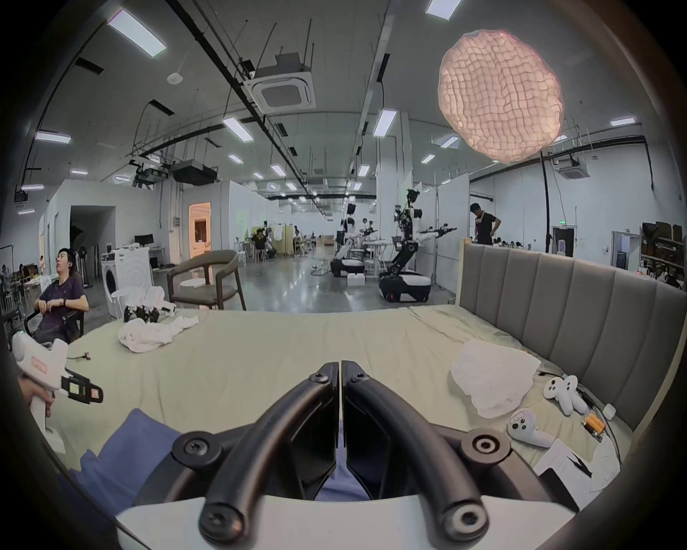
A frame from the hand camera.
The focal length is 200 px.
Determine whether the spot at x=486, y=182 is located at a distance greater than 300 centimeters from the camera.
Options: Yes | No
Yes
